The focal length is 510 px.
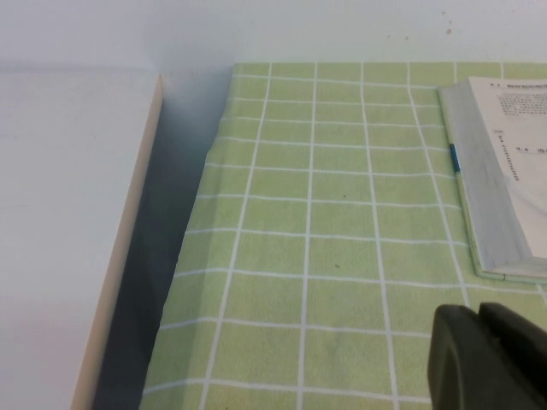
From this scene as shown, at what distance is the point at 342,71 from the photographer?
0.578 metres

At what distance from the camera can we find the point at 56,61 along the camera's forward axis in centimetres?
59.5

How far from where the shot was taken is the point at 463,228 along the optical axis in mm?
379

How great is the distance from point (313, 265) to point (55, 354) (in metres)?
0.170

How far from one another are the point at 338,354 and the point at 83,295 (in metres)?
0.169

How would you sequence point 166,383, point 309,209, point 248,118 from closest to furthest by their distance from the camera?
point 166,383 → point 309,209 → point 248,118

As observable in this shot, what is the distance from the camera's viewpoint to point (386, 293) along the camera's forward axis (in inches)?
13.16

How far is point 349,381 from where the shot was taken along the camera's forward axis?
0.941 ft

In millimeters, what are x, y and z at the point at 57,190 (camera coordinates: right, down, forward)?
(-176, -18, 429)

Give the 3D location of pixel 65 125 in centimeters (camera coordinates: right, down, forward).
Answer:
(-20.1, -8.4, 50.8)

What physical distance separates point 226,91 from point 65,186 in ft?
0.821

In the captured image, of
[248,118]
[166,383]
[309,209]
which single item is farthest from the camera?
[248,118]

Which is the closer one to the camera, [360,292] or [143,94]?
[360,292]

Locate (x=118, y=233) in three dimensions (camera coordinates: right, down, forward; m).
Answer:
(-0.114, 0.016, 0.389)

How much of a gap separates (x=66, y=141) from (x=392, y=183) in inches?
11.88

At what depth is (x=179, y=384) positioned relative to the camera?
0.943 feet

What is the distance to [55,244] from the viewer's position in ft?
1.240

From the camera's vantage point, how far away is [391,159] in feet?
1.487

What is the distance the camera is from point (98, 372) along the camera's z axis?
1.048 ft

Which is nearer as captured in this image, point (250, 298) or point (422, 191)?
point (250, 298)

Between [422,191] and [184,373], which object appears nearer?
[184,373]

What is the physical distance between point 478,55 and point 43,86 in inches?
19.05

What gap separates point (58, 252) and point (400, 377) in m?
0.247
